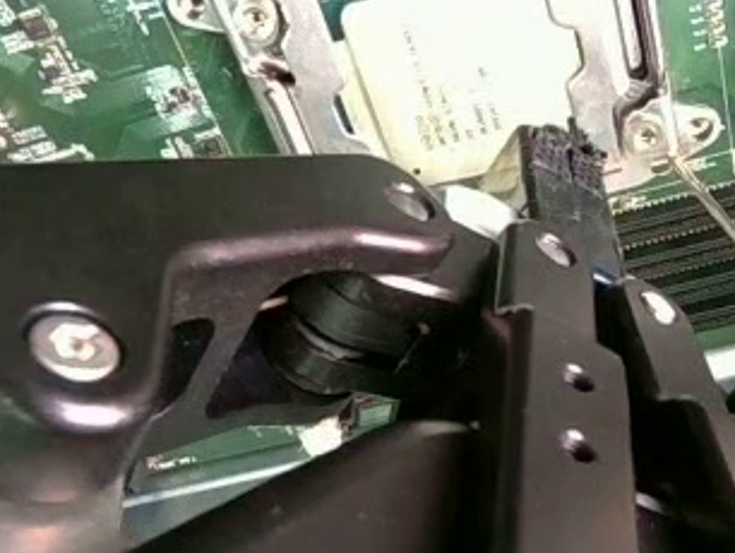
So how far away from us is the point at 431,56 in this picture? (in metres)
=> 0.194
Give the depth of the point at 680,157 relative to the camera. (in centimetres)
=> 20.8
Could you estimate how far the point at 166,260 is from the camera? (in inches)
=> 3.6
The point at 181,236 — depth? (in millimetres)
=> 96
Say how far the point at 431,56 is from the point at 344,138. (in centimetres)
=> 2.6
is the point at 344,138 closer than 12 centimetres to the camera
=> No
